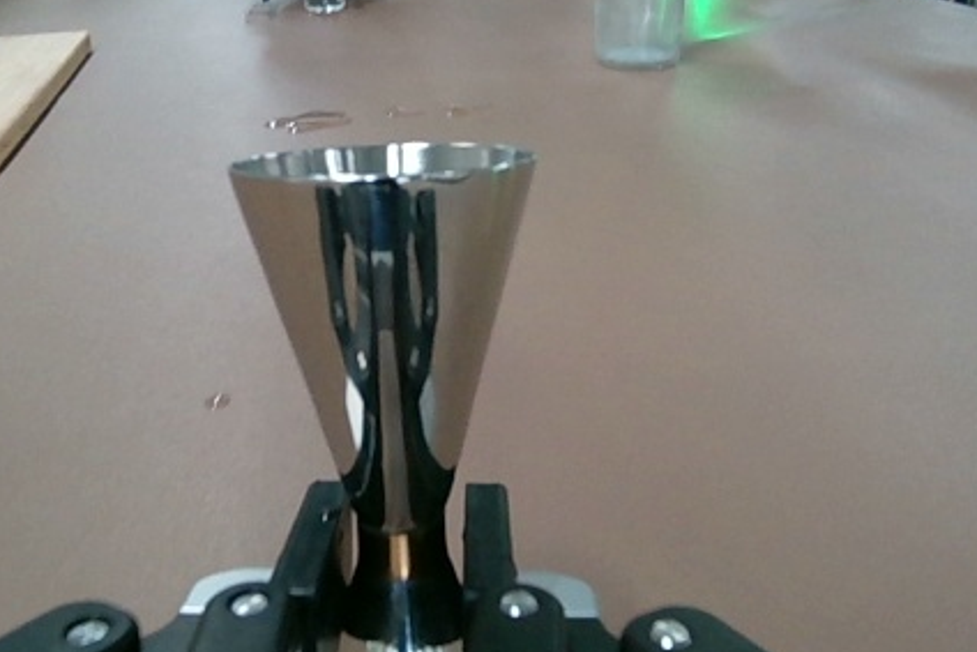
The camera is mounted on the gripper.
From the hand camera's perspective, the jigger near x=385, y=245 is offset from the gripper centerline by six centimetres up.
